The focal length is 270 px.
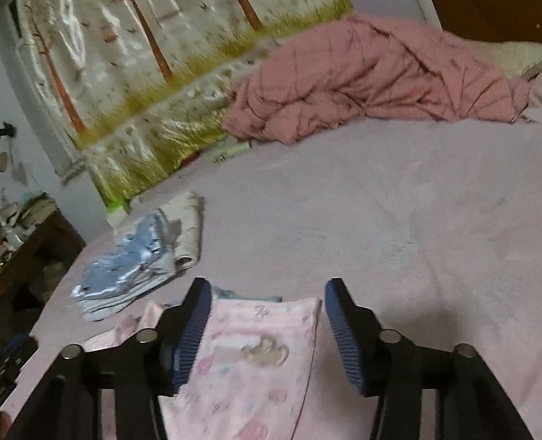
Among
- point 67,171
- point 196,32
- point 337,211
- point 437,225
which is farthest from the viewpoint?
point 67,171

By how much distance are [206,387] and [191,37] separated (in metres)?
1.161

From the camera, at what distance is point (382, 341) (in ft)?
0.241

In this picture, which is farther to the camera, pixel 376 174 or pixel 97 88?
pixel 97 88

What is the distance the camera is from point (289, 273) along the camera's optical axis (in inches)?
14.70

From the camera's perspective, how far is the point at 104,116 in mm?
953

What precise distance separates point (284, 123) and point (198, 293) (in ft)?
2.473

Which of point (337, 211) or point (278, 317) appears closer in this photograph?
point (278, 317)

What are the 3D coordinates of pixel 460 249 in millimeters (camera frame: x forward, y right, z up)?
(258, 219, -35)

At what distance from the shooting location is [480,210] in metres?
0.278

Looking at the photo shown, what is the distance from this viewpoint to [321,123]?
0.748 metres

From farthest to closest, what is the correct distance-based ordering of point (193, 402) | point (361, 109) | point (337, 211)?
point (361, 109)
point (337, 211)
point (193, 402)

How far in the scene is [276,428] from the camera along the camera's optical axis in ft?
0.649

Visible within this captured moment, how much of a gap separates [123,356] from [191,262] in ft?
1.490

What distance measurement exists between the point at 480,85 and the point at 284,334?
2.033ft

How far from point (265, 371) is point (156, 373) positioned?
0.735ft

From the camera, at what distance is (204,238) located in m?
0.567

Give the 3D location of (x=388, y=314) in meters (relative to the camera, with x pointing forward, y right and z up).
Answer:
(0.250, 0.122, -0.098)

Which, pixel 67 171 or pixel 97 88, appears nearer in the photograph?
pixel 97 88

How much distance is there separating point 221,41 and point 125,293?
3.179 ft

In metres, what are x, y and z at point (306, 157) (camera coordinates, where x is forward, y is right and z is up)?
(0.669, 0.091, 0.159)

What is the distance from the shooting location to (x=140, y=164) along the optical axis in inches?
42.76

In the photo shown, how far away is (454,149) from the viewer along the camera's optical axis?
397 millimetres
